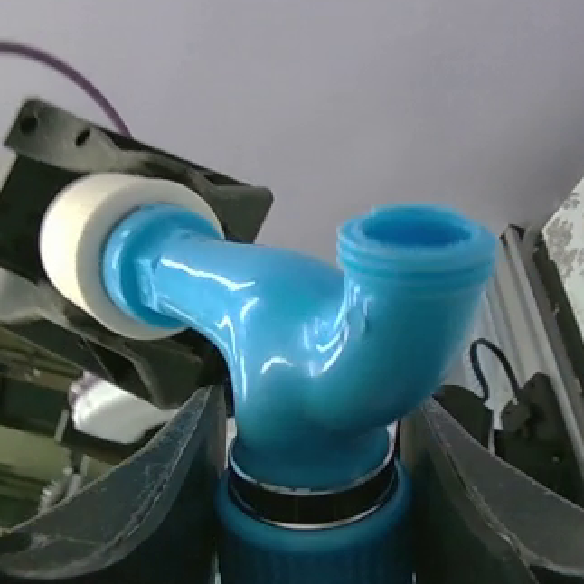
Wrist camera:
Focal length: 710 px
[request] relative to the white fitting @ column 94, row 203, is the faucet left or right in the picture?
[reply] right
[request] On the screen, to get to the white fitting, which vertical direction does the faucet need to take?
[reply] up
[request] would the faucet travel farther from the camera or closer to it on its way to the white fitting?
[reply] farther
